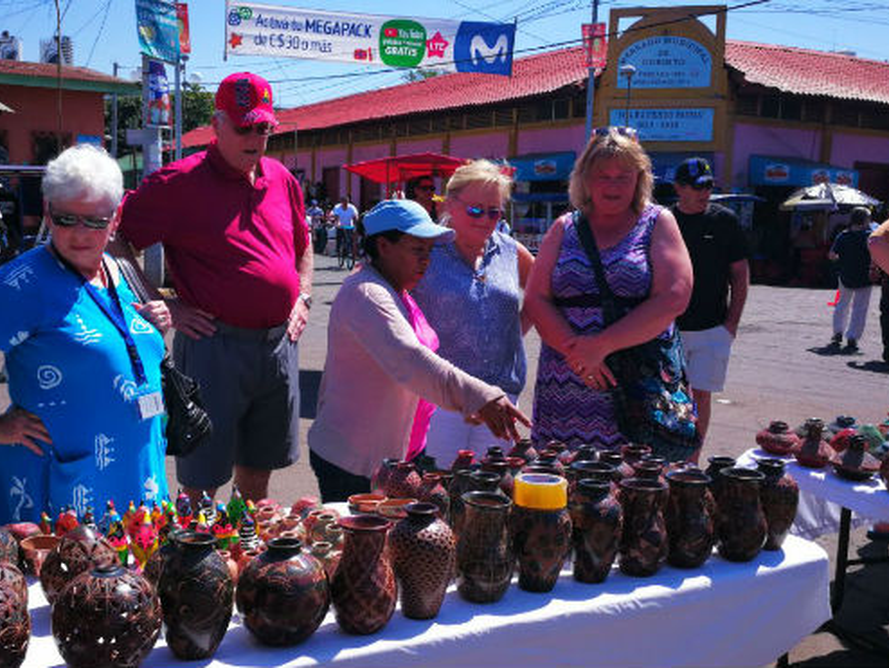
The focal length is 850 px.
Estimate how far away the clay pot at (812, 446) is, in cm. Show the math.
Edge pixels: (814, 418), (814, 468)
Actual size ≈ 19.4 cm
Size in the image = 468 - 418 = 50 px
Depth = focal length * actual size / size in the image = 850 * 19.4 / 50 = 329.8 cm
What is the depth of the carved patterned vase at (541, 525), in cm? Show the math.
Edge pixels: (541, 472), (541, 593)
Actual size ≈ 26.8 cm
Size in the image = 593 - 472 = 121 px
Depth = focal length * actual size / size in the image = 850 * 26.8 / 121 = 188.3 cm
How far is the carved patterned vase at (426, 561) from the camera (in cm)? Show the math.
Edge pixels: (421, 502), (421, 620)
Actual size ≈ 24.0 cm
Size in the image = 620 - 502 = 118 px
Depth = focal length * actual size / size in the image = 850 * 24.0 / 118 = 172.9 cm
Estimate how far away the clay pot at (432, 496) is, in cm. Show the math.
Edge pixels: (425, 472), (447, 521)
Actual size ≈ 13.4 cm
Size in the image = sqrt((447 - 425)^2 + (521 - 472)^2) = 54 px
Depth = focal length * actual size / size in the image = 850 * 13.4 / 54 = 210.9 cm
